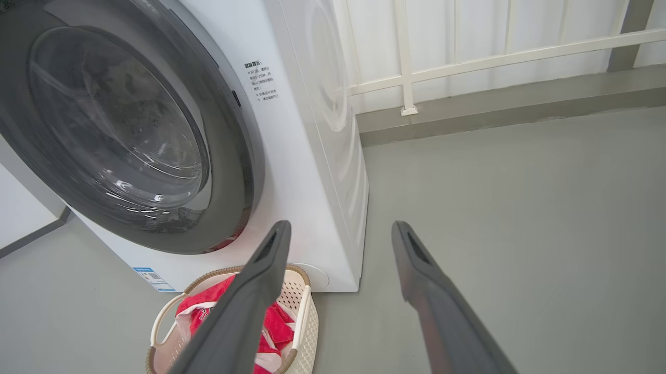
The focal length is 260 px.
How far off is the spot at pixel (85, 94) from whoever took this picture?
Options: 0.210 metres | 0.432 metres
0.432 metres
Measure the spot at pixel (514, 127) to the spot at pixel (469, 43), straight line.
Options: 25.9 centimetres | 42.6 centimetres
42.6 centimetres
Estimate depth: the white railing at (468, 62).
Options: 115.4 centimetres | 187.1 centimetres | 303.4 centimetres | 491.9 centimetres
115.4 centimetres
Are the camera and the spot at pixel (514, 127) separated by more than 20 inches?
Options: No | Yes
Yes
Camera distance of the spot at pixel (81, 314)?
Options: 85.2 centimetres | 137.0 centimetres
85.2 centimetres
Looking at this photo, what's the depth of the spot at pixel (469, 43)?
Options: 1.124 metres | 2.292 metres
1.124 metres
